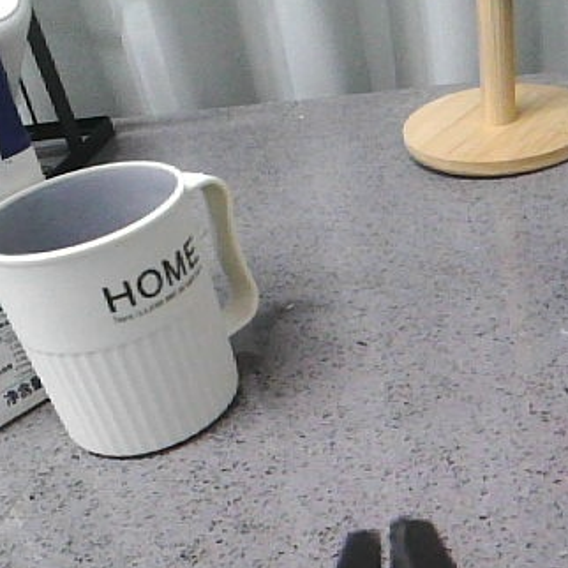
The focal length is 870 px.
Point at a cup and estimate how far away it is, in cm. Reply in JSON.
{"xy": [92, 254], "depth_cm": 30.3}
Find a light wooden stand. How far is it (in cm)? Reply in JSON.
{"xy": [500, 127], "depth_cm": 55.4}
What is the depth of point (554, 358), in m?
0.37
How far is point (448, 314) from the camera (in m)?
0.41
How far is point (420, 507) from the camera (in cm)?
30.7
